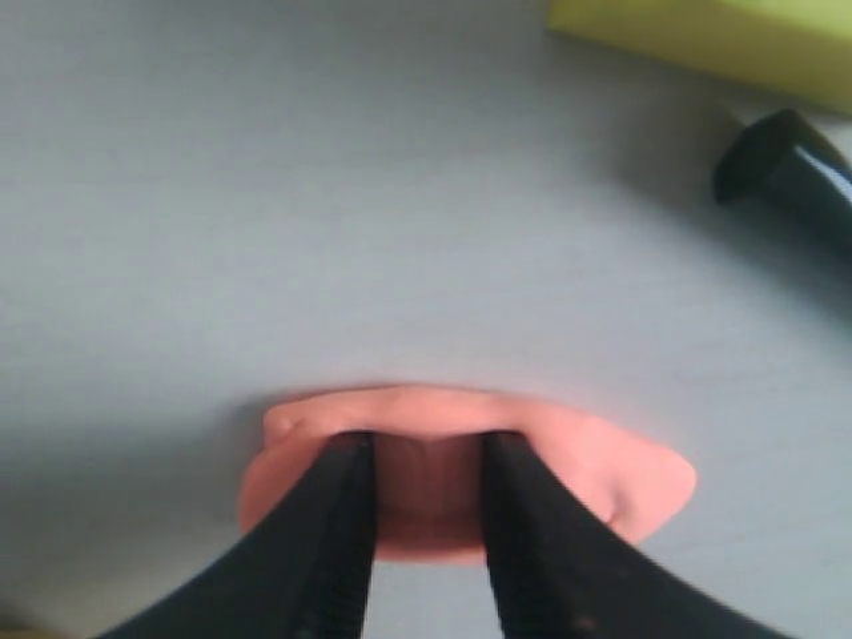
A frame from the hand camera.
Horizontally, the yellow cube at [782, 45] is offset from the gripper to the right.
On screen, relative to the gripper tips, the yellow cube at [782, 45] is higher.
